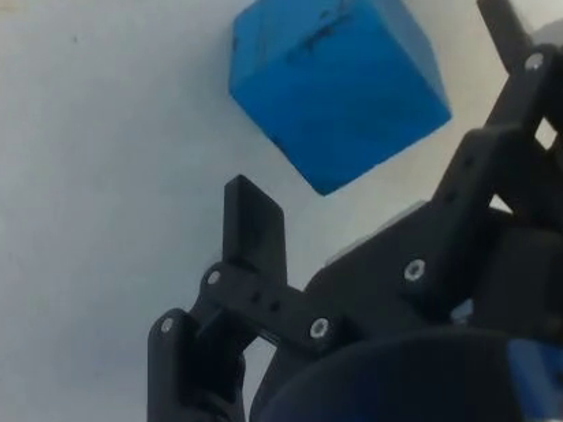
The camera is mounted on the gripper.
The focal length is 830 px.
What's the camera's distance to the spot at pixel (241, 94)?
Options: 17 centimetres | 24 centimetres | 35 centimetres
24 centimetres
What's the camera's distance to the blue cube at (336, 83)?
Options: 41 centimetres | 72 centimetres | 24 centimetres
24 centimetres
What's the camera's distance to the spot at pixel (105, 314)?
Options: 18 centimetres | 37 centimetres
37 centimetres
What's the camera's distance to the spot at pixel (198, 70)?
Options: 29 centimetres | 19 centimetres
29 centimetres
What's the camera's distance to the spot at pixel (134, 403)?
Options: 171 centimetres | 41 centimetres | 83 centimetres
41 centimetres
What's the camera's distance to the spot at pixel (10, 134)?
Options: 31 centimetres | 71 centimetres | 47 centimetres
31 centimetres
